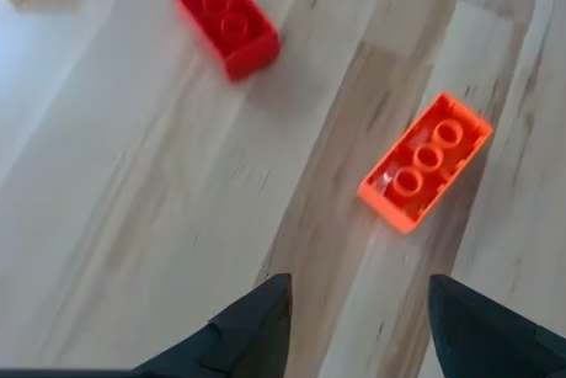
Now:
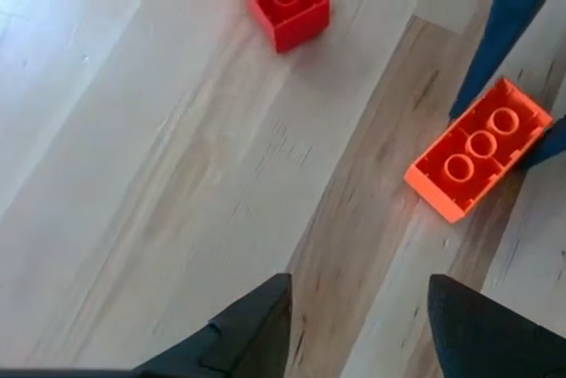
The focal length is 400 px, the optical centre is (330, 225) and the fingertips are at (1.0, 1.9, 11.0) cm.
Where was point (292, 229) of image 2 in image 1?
[254, 252]
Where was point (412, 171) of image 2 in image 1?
[365, 188]
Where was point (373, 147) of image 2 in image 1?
[329, 169]
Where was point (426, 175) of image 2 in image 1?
[378, 191]
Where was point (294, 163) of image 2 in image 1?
[253, 187]
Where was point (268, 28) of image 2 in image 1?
[219, 59]
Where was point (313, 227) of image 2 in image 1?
[275, 248]
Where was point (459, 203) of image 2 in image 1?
[411, 215]
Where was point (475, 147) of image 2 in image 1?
[422, 160]
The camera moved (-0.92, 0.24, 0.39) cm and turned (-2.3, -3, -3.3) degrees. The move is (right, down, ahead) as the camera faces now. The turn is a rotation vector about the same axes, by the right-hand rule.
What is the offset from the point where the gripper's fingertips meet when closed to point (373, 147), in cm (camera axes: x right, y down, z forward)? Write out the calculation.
Match in image 1: (329, 169)
Lens distortion: small
Corrected for the turn = (329, 169) rotated by (2.3, 3, 3.3) degrees = (354, 153)
Parallax in x = 354 - 373 = -19 px
Pixels from centre = 354 - 330 = 24 px
Depth = (focal length * move right - pixels from centre * move ahead) / parallax = (400 * (-0.92) - 24 * 0.39) / (-19) = (-368 - 9.36) / (-19) = -377.36 / (-19) = 19.9 cm
Right of the camera = (x - centre x) * depth / focal length = (373 - 330) * 19.9 / 400 = 2.1 cm
Down from the camera = (y - centre y) * depth / focal length = (147 - 225) * 19.9 / 400 = -3.9 cm
From the fingertips = (right, down, depth) - fingertips = (2.1, -3.9, 19.9) - (1.0, 1.9, 11.0) = (1.1, -5.8, 8.9) cm
Would the fingertips close on that exact spot? no
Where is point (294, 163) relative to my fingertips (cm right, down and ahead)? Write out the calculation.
Match in image 1: (253, 187)
Lens distortion: small
Corrected for the turn = (253, 187) rotated by (2.3, 3, 3.3) degrees = (277, 167)
Parallax in x = 277 - 294 = -17 px
Pixels from centre = 277 - 330 = -53 px
Depth = (focal length * move right - pixels from centre * move ahead) / parallax = (400 * (-0.92) - (-53) * 0.39) / (-17) = (-368 - (-20.67)) / (-17) = -347.33 / (-17) = 20.4 cm
Right of the camera = (x - centre x) * depth / focal length = (294 - 330) * 20.4 / 400 = -1.8 cm
Down from the camera = (y - centre y) * depth / focal length = (163 - 225) * 20.4 / 400 = -3.2 cm
From the fingertips = (right, down, depth) - fingertips = (-1.8, -3.2, 20.4) - (1.0, 1.9, 11.0) = (-2.8, -5.1, 9.4) cm
Would the fingertips close on that exact spot? no
